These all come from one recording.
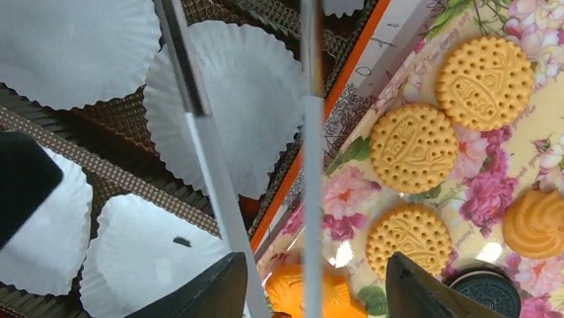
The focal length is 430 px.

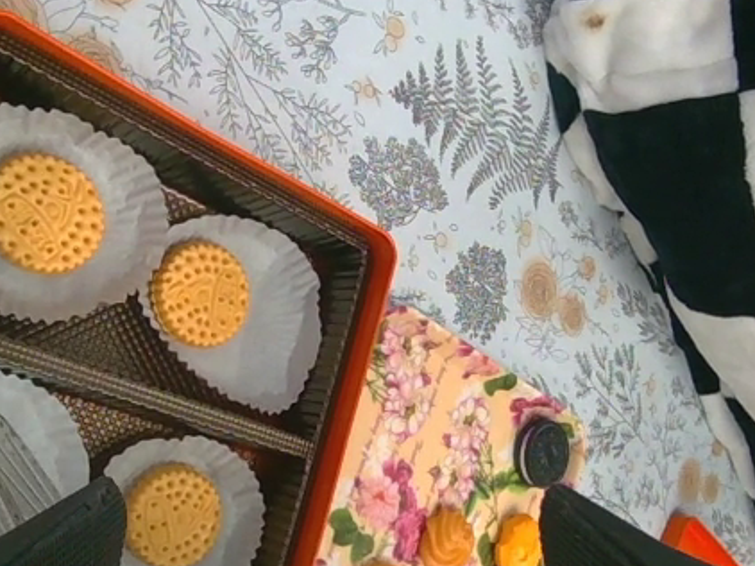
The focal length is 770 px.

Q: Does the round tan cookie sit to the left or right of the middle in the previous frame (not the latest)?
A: right
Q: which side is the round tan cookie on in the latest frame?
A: left
